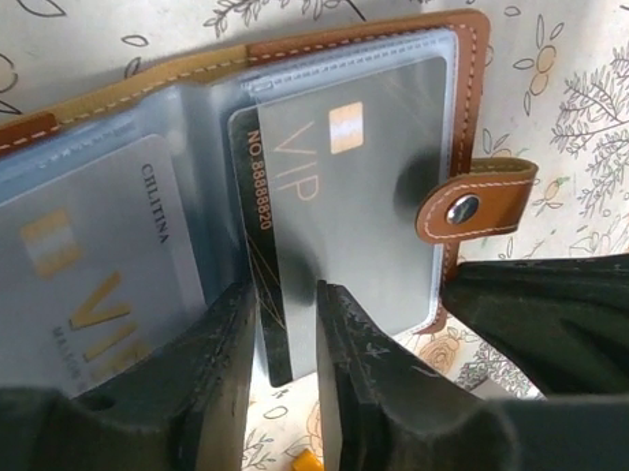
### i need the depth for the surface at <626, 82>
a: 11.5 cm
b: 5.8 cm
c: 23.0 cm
c

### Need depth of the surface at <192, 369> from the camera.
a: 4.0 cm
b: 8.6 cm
b

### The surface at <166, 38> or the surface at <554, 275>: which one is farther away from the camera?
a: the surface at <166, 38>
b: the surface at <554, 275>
b

